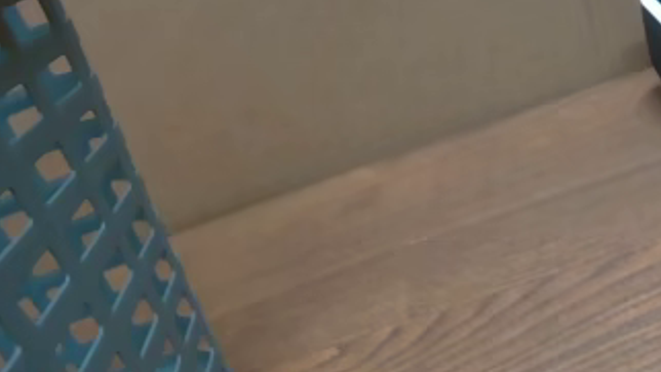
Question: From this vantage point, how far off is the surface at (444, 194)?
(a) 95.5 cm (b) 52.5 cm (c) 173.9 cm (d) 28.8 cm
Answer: (b)

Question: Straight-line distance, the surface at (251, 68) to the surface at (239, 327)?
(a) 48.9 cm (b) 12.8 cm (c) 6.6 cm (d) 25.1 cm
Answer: (d)

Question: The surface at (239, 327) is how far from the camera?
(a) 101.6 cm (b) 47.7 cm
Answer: (b)

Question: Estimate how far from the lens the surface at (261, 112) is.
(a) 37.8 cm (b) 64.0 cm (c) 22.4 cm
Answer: (b)

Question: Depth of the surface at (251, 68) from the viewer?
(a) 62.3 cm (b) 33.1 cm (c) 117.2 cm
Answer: (a)

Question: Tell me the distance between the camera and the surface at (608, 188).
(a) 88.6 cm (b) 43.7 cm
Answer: (b)

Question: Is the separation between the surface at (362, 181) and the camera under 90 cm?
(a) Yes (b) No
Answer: (a)

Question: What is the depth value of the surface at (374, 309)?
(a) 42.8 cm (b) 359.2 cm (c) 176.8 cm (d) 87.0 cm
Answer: (a)

